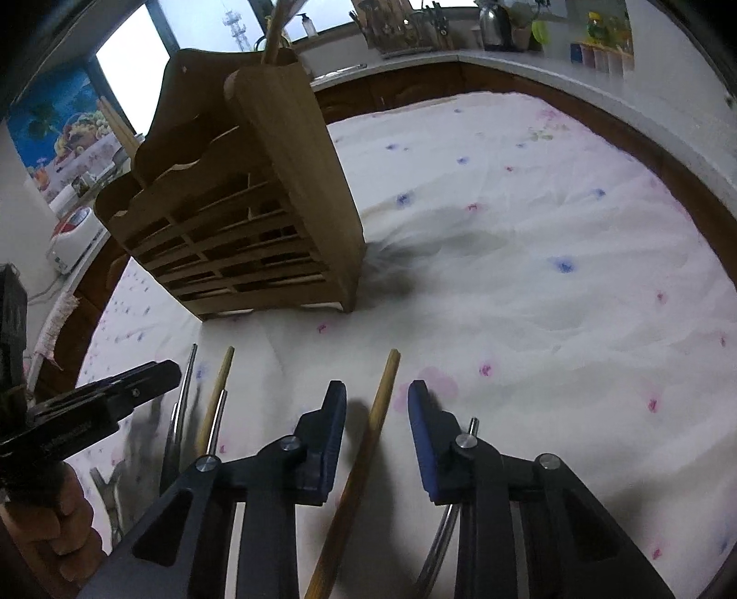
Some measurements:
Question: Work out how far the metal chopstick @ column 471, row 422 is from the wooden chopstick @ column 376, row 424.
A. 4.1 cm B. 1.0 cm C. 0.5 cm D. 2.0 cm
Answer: A

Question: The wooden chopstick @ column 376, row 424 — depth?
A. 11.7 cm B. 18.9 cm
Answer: A

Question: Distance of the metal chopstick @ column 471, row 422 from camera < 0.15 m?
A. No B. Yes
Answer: B

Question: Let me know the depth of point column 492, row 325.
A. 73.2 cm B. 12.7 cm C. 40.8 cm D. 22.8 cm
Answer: B

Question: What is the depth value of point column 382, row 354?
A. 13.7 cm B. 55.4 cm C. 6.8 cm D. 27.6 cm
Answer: A

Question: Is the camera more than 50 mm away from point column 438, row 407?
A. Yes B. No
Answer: A

